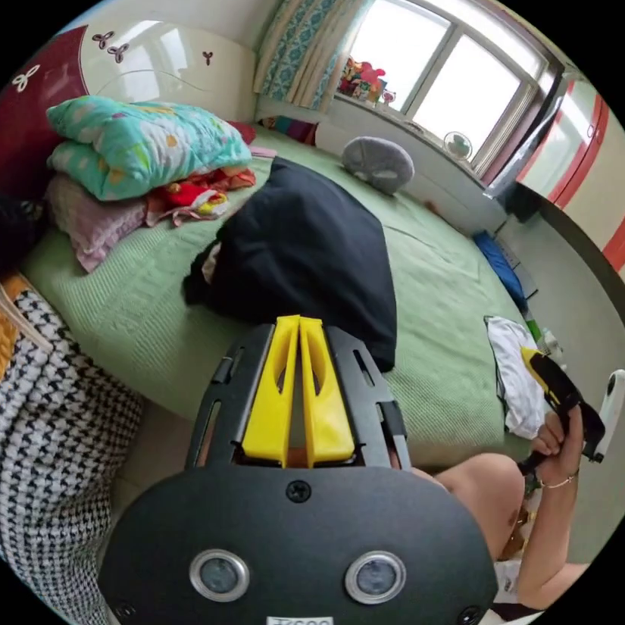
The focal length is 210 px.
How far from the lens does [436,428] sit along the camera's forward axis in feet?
1.290

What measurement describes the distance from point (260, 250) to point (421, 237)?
105.1 cm

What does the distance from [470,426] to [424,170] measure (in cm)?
206.5

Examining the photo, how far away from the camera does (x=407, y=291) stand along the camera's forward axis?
631mm

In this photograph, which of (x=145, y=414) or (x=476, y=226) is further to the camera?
(x=476, y=226)

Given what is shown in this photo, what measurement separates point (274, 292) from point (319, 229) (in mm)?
145

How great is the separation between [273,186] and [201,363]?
338 mm

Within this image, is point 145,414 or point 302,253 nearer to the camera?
point 302,253

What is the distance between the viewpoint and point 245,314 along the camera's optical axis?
1.021 feet

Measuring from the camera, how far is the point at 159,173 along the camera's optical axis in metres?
0.328

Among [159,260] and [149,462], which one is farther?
[149,462]

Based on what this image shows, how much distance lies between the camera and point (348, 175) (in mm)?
1305

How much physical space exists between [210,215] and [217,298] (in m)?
0.344

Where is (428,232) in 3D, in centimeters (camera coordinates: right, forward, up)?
(73.4, 119.0, 51.7)

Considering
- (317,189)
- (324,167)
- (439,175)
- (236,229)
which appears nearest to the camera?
(236,229)

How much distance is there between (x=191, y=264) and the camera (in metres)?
0.372

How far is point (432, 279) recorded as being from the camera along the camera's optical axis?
2.483 feet

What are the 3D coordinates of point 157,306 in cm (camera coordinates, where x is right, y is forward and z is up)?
(-27.8, 31.9, 1.6)

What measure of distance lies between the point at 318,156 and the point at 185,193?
4.274ft

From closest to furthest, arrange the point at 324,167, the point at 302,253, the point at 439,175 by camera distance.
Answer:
the point at 302,253 < the point at 324,167 < the point at 439,175

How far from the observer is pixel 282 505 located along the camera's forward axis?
0.040 m

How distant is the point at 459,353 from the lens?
0.564 meters

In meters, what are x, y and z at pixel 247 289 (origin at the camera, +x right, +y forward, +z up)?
(-0.091, 0.289, 0.034)
